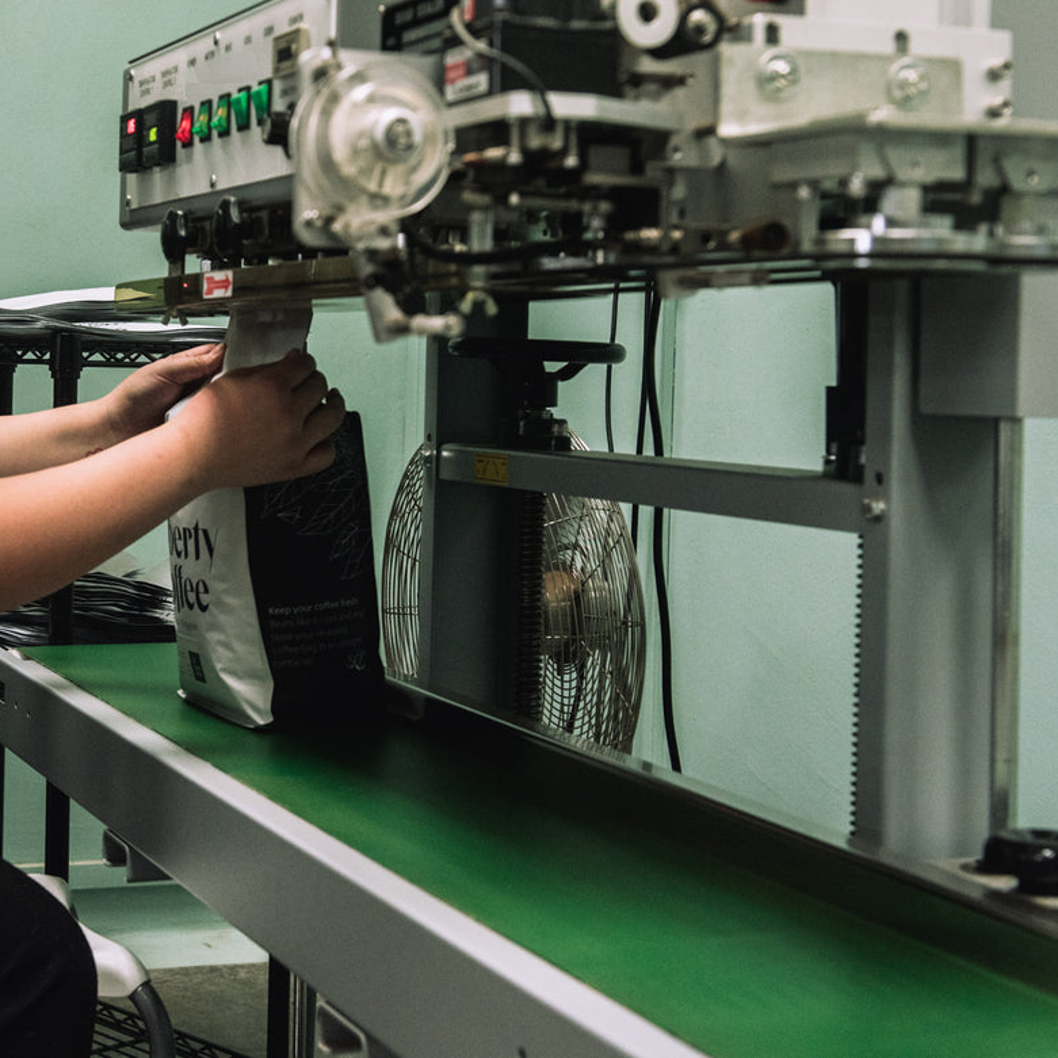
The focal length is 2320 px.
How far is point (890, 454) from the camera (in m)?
1.354
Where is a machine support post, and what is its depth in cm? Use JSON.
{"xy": [934, 606], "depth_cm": 135.7}
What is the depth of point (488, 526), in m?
1.922
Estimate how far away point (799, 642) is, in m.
2.394
